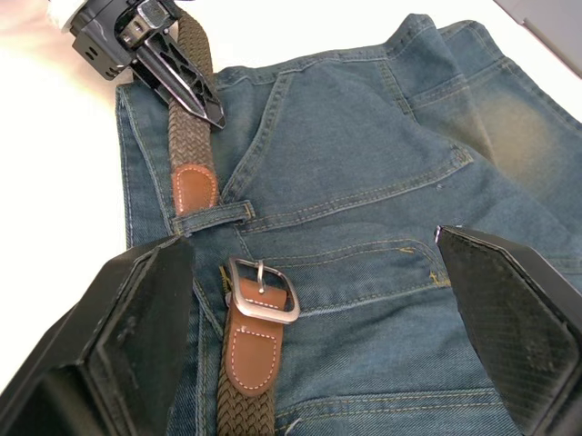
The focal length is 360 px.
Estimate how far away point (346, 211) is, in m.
0.26
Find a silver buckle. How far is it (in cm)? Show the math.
Pixel: (285, 317)
Opposite edges: (232, 285), (296, 296)
Span in the image = √((296 − 232)² + (296 − 285)²) = 65 px
Actual span ≈ 3.5 cm
Depth = focal length × actual span / span in the image = 360 × 3.5 / 65 = 19.4 cm
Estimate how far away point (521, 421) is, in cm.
6.8
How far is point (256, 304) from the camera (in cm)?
17.8
